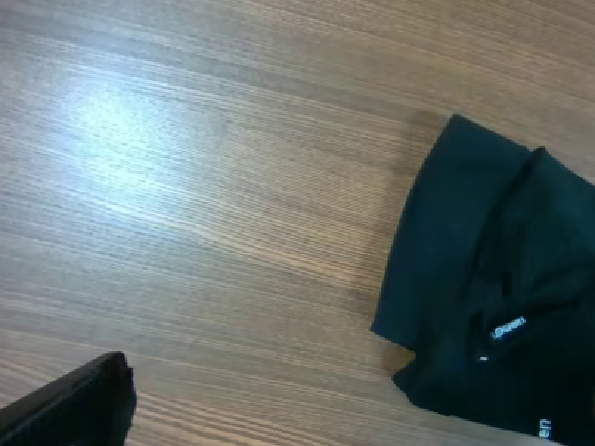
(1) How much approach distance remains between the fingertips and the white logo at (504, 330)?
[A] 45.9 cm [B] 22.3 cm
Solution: [B]
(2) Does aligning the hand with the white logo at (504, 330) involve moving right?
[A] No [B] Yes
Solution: [B]
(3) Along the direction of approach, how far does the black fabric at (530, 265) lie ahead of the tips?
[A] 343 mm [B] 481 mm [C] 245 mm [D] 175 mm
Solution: [C]
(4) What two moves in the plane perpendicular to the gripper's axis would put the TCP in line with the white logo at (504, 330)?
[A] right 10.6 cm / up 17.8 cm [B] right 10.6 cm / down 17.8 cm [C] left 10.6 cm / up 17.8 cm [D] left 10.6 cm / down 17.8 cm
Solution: [B]
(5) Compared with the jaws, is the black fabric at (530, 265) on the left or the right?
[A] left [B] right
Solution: [B]
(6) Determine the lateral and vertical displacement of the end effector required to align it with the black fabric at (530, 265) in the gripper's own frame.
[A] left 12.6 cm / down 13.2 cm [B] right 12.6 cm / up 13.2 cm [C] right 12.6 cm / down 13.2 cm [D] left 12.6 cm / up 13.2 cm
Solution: [C]
